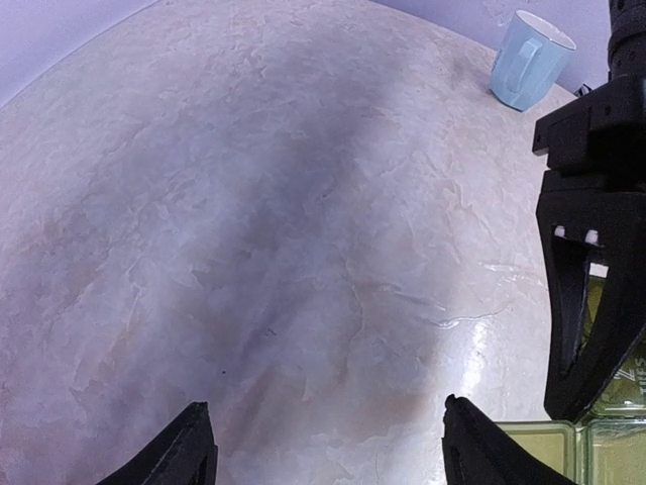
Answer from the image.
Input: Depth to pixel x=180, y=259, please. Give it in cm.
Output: 21.8 cm
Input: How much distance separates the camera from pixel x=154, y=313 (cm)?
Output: 19.7 cm
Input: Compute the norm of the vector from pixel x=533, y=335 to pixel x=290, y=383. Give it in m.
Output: 0.176 m
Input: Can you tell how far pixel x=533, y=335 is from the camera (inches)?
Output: 8.8 in
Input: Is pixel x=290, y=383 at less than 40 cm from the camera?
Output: yes
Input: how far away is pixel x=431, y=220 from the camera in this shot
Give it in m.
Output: 0.265 m
